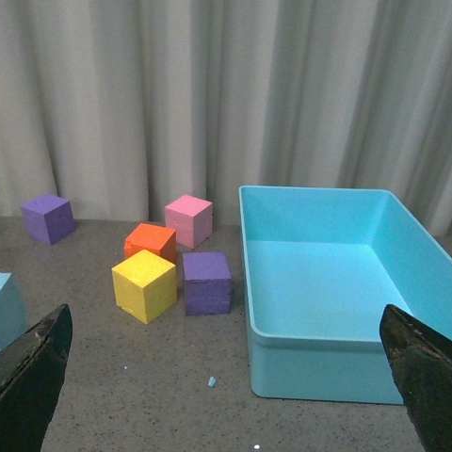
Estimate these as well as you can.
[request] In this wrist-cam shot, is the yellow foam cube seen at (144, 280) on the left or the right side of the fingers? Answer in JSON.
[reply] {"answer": "left"}
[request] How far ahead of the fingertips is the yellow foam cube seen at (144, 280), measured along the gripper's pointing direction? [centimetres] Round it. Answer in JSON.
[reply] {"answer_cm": 29}
